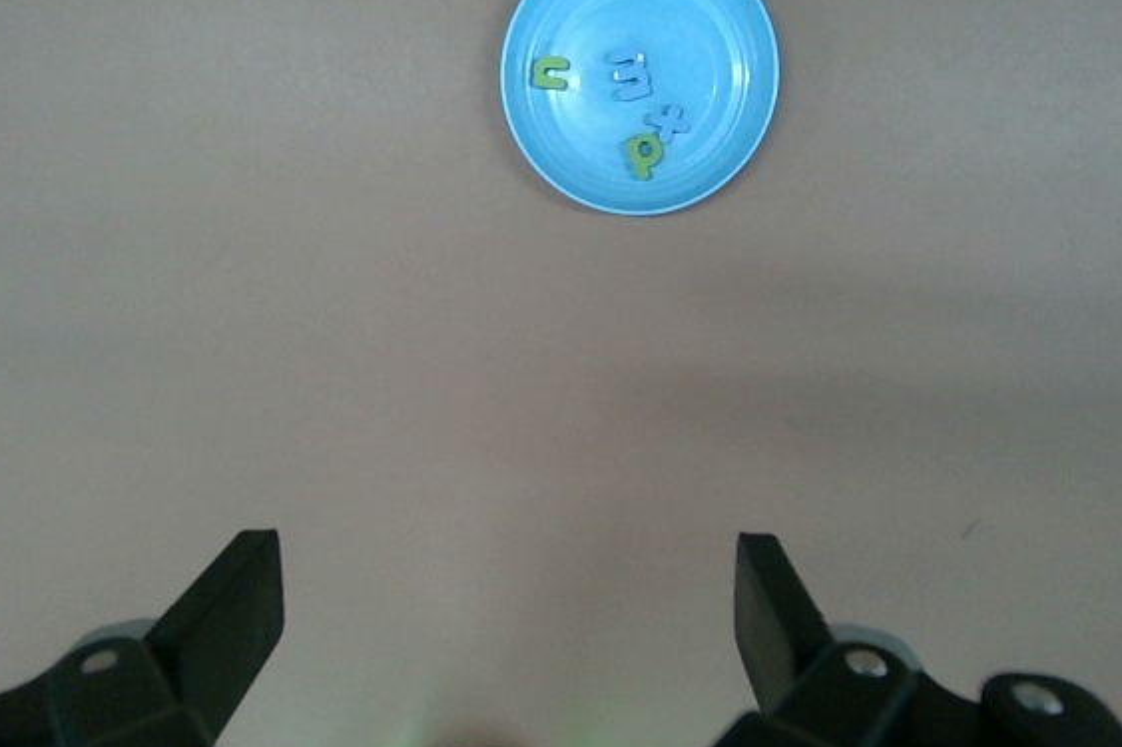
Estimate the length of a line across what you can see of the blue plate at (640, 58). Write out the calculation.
True size ≈ 19.7 cm
Edge pixels: (503, 72), (778, 72)
Size in the image = 778 − 503 = 275 px
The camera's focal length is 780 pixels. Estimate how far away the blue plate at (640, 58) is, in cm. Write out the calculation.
Distance = focal length × true size / size in the image = 780 × 19.7 / 275 = 55.9 cm
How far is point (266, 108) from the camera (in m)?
0.591
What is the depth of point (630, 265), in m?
0.602
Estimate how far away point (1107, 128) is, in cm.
57.4
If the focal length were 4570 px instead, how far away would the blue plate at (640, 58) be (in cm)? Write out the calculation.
Distance = focal length × true size / size in the image = 4570 × 19.7 / 275 = 327.4 cm
